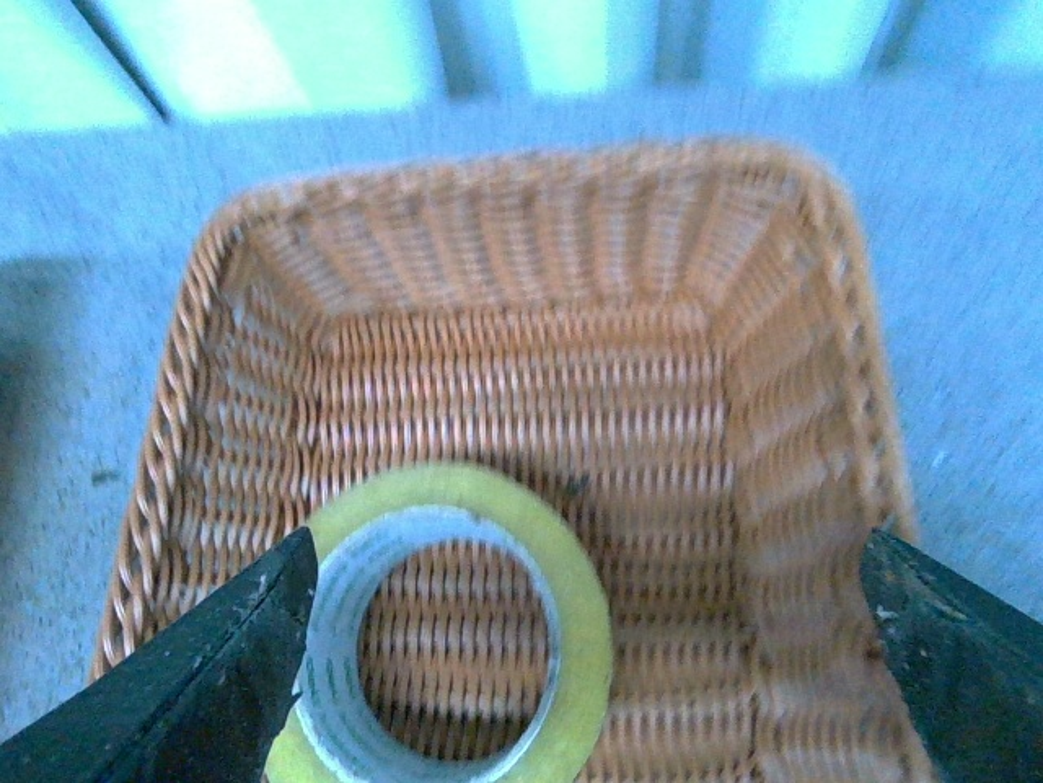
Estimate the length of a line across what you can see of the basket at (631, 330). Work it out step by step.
Physical size: about 24.1 cm
Opposite edges: (140, 461), (900, 461)
Size in pixels = 900 - 140 = 760 px
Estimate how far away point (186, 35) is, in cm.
33.1
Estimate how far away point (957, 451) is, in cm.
25.2
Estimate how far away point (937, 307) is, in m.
0.28
